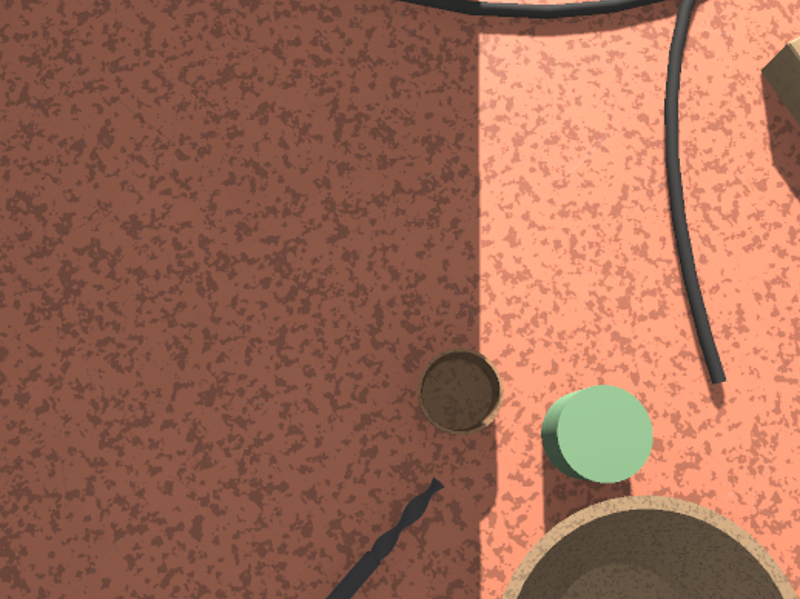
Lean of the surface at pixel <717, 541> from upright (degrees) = 25 deg
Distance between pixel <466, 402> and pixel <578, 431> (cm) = 5 cm
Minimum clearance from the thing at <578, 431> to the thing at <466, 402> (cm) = 2 cm
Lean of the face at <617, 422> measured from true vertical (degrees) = 90 deg
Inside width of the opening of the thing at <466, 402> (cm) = 3 cm
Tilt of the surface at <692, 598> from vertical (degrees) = 36 deg
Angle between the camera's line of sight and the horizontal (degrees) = 80 deg
